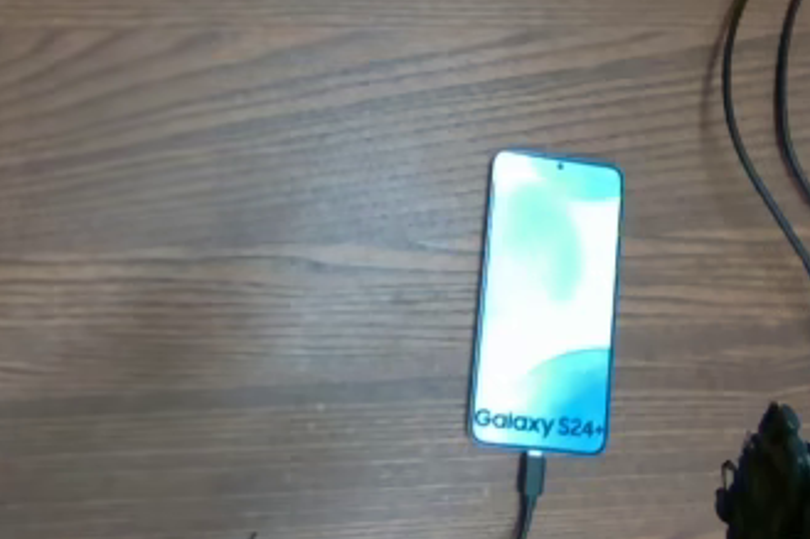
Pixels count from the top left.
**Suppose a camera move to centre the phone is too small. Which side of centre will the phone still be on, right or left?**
right

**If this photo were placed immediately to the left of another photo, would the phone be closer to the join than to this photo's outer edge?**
yes

